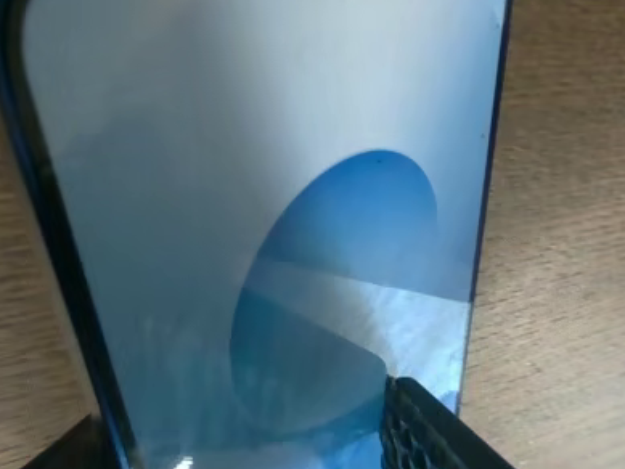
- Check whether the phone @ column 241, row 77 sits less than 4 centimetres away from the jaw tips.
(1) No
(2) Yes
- 1
